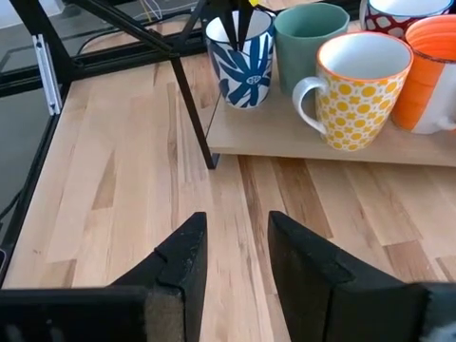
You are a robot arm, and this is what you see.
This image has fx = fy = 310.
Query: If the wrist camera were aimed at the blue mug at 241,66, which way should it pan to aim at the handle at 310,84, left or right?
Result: right
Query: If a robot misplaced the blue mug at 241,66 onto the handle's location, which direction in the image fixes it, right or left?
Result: left
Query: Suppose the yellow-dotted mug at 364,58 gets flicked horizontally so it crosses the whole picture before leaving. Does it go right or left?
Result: left
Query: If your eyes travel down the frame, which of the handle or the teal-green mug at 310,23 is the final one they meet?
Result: the handle
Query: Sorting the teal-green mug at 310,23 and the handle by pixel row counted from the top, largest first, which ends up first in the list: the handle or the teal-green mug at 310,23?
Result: the handle
